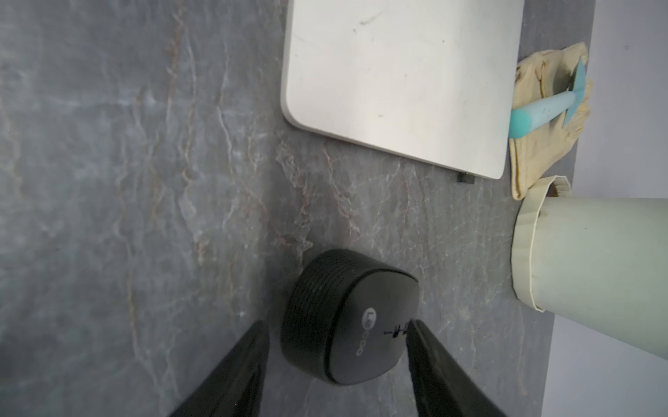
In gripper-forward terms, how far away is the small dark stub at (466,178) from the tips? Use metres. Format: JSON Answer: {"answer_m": 0.121}
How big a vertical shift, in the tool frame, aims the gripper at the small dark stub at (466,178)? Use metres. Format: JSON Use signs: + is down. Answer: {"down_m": -0.018}
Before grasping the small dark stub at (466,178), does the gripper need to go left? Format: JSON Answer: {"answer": false}
